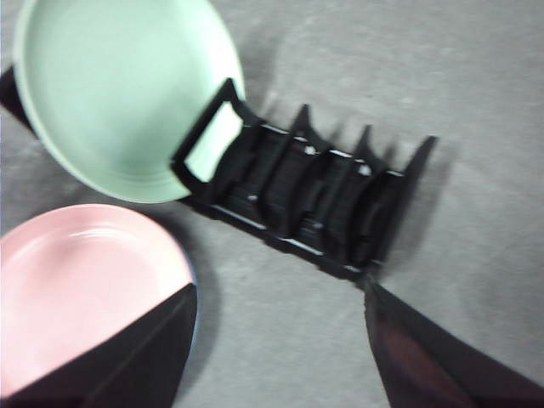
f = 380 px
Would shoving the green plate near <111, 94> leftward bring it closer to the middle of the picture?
No
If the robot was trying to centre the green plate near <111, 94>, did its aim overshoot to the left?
No
